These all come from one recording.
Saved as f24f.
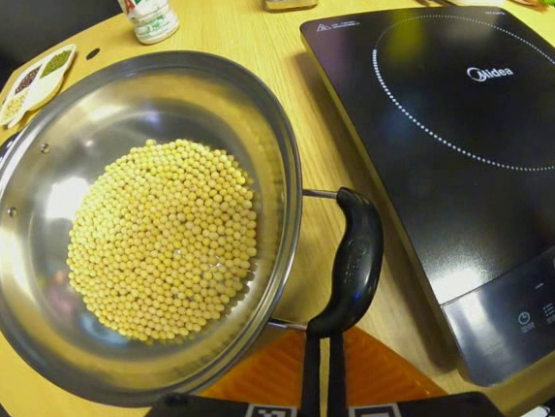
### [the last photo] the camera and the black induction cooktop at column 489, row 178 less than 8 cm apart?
No.

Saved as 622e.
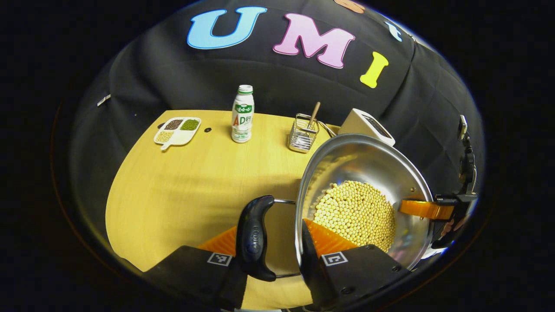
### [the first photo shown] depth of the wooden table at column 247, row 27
34.0 cm.

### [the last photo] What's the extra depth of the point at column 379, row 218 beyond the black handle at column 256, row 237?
9.7 cm.

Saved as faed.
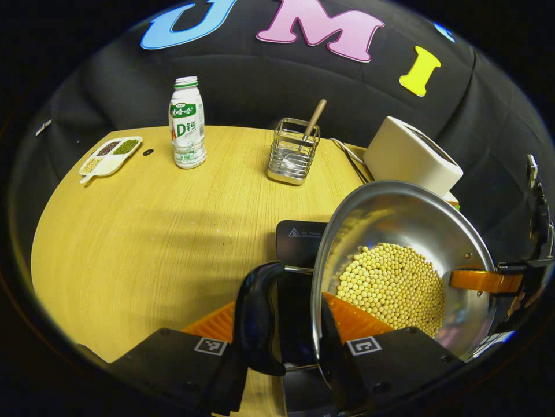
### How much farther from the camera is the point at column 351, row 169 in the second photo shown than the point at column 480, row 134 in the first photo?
5.5 cm.

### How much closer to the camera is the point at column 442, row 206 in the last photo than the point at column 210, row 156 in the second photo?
19.2 cm.

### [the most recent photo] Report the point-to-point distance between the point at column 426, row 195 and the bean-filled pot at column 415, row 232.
6.4 cm.

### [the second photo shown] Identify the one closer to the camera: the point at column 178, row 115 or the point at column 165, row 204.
The point at column 165, row 204.

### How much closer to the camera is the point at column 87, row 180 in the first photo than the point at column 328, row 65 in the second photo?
22.8 cm.

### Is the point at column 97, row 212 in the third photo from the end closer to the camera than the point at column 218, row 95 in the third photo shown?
Yes.

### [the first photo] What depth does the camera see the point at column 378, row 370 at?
9.2 cm.

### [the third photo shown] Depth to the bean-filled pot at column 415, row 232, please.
21.4 cm.

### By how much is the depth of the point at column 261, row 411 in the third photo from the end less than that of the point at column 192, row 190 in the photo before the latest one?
22.3 cm.

